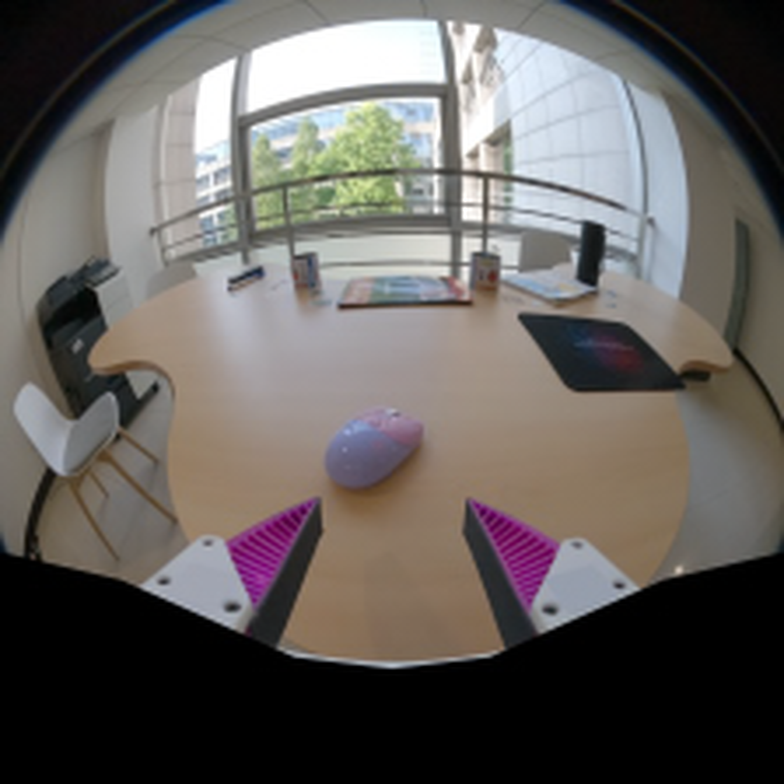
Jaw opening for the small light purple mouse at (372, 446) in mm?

55mm

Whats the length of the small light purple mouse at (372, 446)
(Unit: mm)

81mm

